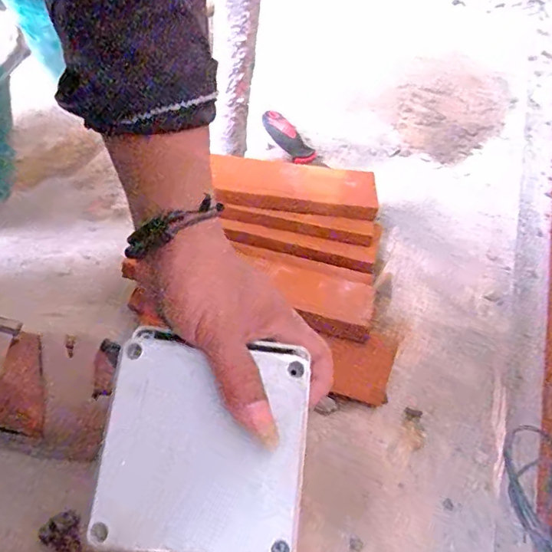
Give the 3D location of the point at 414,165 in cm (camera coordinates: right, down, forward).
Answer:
(19.3, -15.4, 70.3)

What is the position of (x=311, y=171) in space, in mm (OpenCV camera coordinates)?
(39, -116, 558)

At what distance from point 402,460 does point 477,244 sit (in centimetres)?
29.4

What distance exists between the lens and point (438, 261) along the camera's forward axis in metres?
0.58

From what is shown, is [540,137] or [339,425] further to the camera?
[540,137]

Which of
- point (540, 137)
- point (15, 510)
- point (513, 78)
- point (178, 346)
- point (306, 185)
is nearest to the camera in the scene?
point (178, 346)

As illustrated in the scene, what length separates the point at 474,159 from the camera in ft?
2.36

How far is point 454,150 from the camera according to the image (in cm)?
73.1

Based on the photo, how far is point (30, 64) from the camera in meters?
0.72

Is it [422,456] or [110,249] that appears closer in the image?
[422,456]

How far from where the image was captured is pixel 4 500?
0.39 m

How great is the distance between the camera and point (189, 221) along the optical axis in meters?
0.27

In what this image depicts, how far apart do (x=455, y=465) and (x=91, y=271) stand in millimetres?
402

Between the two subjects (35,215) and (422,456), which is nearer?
(422,456)

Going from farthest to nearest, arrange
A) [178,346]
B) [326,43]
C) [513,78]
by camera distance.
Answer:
[326,43] → [513,78] → [178,346]

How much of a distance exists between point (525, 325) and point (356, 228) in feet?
0.67

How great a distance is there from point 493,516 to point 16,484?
1.236ft

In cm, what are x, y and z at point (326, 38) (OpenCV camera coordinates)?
(15.5, -72.2, 153.6)

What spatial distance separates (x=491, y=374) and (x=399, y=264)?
0.15m

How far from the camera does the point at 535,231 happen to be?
639 millimetres

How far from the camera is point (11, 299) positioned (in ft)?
1.61

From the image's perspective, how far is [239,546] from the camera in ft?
0.81

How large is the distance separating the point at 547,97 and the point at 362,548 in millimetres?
835
